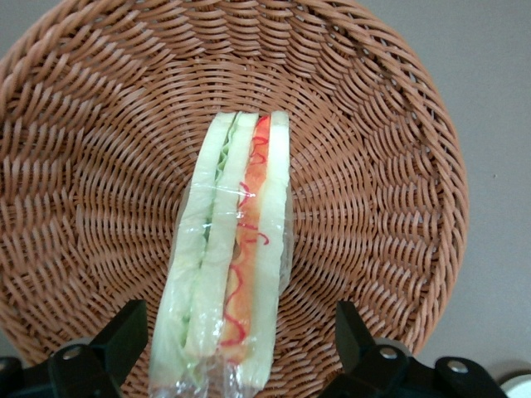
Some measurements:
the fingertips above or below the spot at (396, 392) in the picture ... above
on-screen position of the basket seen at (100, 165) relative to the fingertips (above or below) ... above
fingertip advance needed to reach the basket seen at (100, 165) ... 7.1 centimeters
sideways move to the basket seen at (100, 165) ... 10.3 centimeters to the left
